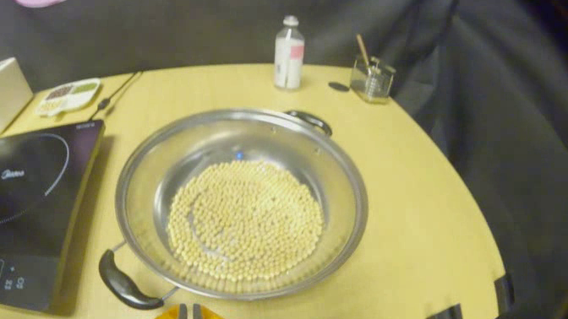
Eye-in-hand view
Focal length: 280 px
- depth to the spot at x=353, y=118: 55.4 centimeters
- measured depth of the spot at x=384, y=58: 77.0 centimeters
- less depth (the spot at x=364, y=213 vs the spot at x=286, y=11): the spot at x=364, y=213
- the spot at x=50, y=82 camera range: 51.8 centimeters
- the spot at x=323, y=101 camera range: 59.1 centimeters
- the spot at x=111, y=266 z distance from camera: 17.4 centimeters
